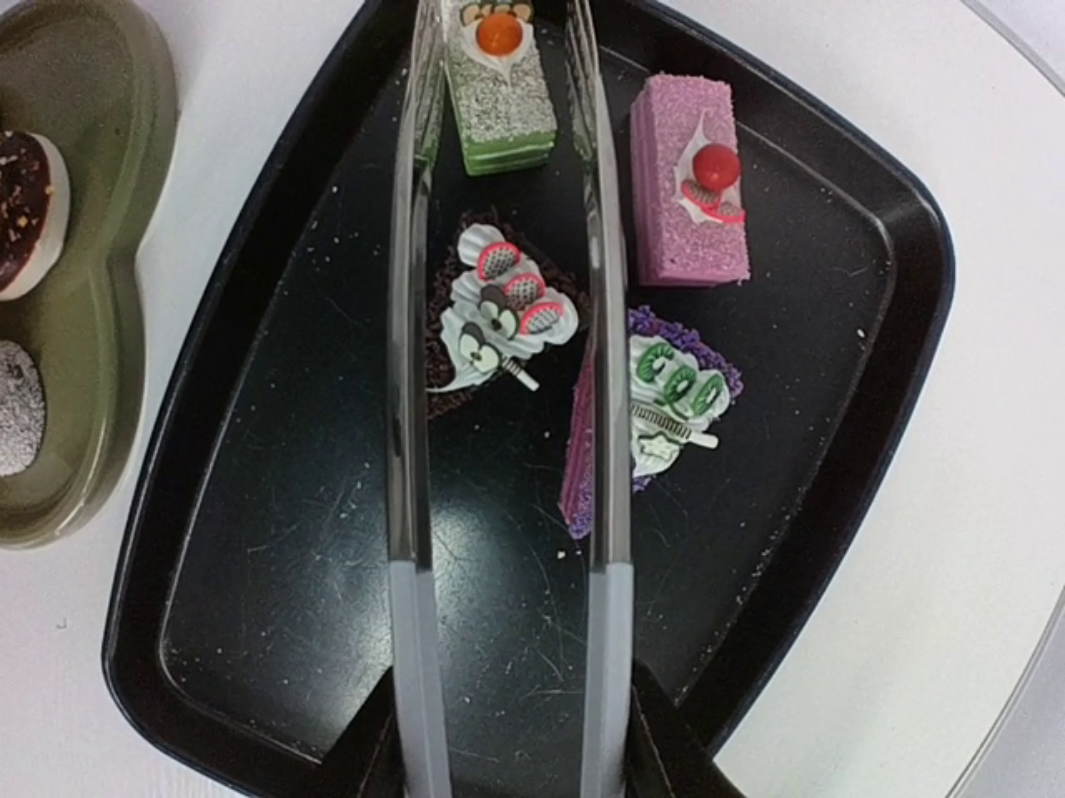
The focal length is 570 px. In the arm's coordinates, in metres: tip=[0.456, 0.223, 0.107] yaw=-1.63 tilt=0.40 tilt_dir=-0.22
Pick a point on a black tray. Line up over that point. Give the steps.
Black tray: at (300, 549)
Going straight down, the gripper lands at: (496, 526)
Gap right in the picture ≈ -0.073 m
Gap up in the picture ≈ -0.008 m
Picture right, in the arm's axes = (cos(yaw), sin(yaw)) = (cos(-1.63), sin(-1.63)) = (-0.059, -0.998)
Picture up, in the arm's axes = (-sin(yaw), cos(yaw)) = (0.998, -0.059)
Move = gap right * picture right + gap up * picture up = -0.073 * (-0.059, -0.998) + (-0.008) * (0.998, -0.059) = (-0.004, 0.073) m
New position = tip + move = (0.456, 0.223) + (-0.004, 0.073) = (0.452, 0.296) m
Distance to move = sqrt((-0.004)^2 + 0.073^2) = 0.073 m
Already lined up (within 0.02 m)? 0.073 >= 0.02, so no
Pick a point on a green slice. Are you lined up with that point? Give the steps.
Green slice: at (500, 92)
Going straight down, the gripper lands at: (496, 526)
Gap right in the picture ≈ 0.002 m
Gap up in the picture ≈ 0.138 m
Picture right, in the arm's axes = (cos(yaw), sin(yaw)) = (cos(-1.63), sin(-1.63)) = (-0.059, -0.998)
Picture up, in the arm's axes = (-sin(yaw), cos(yaw)) = (0.998, -0.059)
Move = gap right * picture right + gap up * picture up = 0.002 * (-0.059, -0.998) + 0.138 * (0.998, -0.059) = (0.138, -0.010) m
New position = tip + move = (0.456, 0.223) + (0.138, -0.010) = (0.594, 0.213) m
Distance to move = sqrt(0.138^2 + (-0.010)^2) = 0.138 m
Lined up (within 0.02 m)? 0.138 >= 0.02, so no
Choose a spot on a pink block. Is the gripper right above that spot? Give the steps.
Pink block: at (688, 180)
Going straight down, the gripper lands at: (496, 526)
Gap right in the picture ≈ 0.056 m
Gap up in the picture ≈ 0.112 m
Picture right, in the arm's axes = (cos(yaw), sin(yaw)) = (cos(-1.63), sin(-1.63)) = (-0.059, -0.998)
Picture up, in the arm's axes = (-sin(yaw), cos(yaw)) = (0.998, -0.059)
Move = gap right * picture right + gap up * picture up = 0.056 * (-0.059, -0.998) + 0.112 * (0.998, -0.059) = (0.108, -0.062) m
New position = tip + move = (0.456, 0.223) + (0.108, -0.062) = (0.564, 0.161) m
Distance to move = sqrt(0.108^2 + (-0.062)^2) = 0.125 m
Lined up (within 0.02 m)? 0.125 >= 0.02, so no
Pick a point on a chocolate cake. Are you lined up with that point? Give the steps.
Chocolate cake: at (500, 316)
Going straight down, the gripper lands at: (496, 526)
Gap right in the picture ≈ 0.001 m
Gap up in the picture ≈ 0.070 m
Picture right, in the arm's axes = (cos(yaw), sin(yaw)) = (cos(-1.63), sin(-1.63)) = (-0.059, -0.998)
Picture up, in the arm's axes = (-sin(yaw), cos(yaw)) = (0.998, -0.059)
Move = gap right * picture right + gap up * picture up = 0.001 * (-0.059, -0.998) + 0.070 * (0.998, -0.059) = (0.070, -0.005) m
New position = tip + move = (0.456, 0.223) + (0.070, -0.005) = (0.526, 0.218) m
Distance to move = sqrt(0.070^2 + (-0.005)^2) = 0.070 m
Lined up (within 0.02 m)? 0.070 >= 0.02, so no
